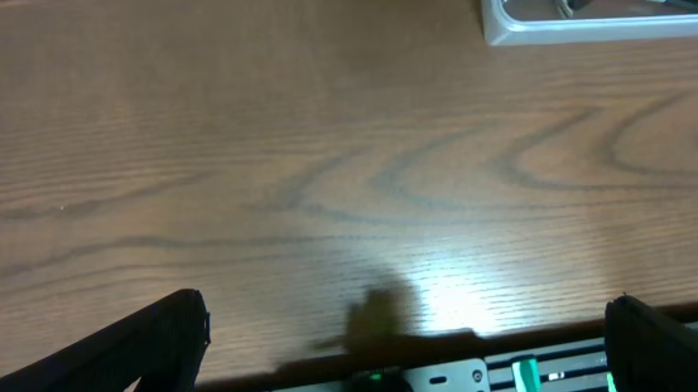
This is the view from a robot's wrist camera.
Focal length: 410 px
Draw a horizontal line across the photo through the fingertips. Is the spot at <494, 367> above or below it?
below

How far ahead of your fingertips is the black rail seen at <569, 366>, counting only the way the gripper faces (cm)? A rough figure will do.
18 centimeters

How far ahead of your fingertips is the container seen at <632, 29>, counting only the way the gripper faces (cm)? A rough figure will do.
26 centimeters

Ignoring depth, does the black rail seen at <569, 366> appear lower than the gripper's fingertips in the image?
yes

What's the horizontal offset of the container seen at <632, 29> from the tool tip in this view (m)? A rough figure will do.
0.18 meters right

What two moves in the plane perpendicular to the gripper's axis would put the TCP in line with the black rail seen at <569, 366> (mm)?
147 millimeters right / 245 millimeters down

